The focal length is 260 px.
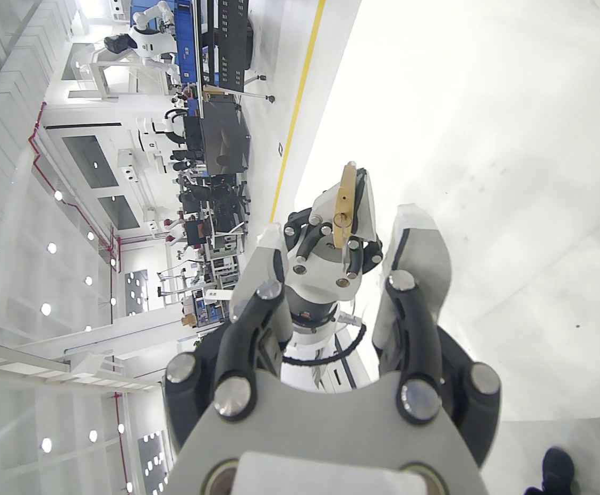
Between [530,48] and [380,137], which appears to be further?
[380,137]

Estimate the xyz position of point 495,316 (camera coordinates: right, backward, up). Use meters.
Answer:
(0.229, -0.283, -0.081)

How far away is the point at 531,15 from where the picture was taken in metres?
0.18

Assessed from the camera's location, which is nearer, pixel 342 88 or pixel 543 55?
pixel 543 55

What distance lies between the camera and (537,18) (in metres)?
0.17

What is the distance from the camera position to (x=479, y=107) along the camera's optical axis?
239 mm

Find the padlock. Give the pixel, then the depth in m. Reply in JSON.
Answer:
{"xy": [345, 198], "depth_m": 0.157}

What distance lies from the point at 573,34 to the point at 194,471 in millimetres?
338

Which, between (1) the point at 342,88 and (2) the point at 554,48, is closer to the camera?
(2) the point at 554,48

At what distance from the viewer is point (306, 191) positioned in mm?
665

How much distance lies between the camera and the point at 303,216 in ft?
0.69

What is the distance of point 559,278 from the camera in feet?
0.71

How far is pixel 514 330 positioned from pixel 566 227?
12.8cm

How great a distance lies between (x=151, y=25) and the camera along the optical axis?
2080 millimetres

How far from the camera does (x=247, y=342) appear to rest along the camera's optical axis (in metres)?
0.08

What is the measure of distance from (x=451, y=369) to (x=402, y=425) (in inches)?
0.98

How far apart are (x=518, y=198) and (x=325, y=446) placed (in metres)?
0.29

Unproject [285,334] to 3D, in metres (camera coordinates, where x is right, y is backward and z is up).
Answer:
(-0.004, -0.098, -0.032)
